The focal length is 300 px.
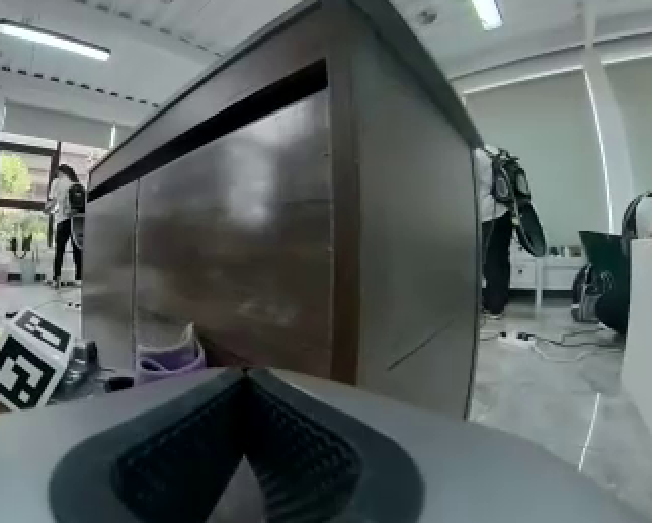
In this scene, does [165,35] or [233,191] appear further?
[165,35]

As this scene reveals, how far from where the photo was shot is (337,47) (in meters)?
0.185

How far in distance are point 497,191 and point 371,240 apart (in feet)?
8.290

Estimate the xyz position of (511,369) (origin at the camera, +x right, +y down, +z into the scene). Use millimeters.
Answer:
(894, 524, 1410)

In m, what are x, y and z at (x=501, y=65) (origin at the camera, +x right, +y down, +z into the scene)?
(2.327, -2.308, 3.258)

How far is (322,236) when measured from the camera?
203 millimetres

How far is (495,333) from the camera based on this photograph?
6.538 ft

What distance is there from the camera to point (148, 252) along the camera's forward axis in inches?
14.84

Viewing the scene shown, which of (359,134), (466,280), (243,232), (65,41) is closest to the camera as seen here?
(359,134)

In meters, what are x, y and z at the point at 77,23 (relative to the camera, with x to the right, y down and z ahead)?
(-2.229, -2.228, 1.689)

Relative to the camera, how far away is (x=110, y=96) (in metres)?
3.454

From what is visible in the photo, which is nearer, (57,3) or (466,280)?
(466,280)

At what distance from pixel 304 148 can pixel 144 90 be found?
4.857 metres

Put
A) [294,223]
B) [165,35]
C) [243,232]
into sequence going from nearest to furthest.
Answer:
[294,223] → [243,232] → [165,35]

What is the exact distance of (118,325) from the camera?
46.4 cm

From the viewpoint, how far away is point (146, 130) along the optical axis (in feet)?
1.243

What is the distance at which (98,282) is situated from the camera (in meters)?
0.546

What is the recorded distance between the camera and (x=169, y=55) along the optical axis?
2553 millimetres

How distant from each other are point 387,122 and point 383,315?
5.61 inches

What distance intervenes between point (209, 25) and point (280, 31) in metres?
3.359

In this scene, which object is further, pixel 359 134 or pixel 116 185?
pixel 116 185

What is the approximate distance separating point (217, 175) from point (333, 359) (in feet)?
0.648

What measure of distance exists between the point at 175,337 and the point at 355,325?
0.806ft
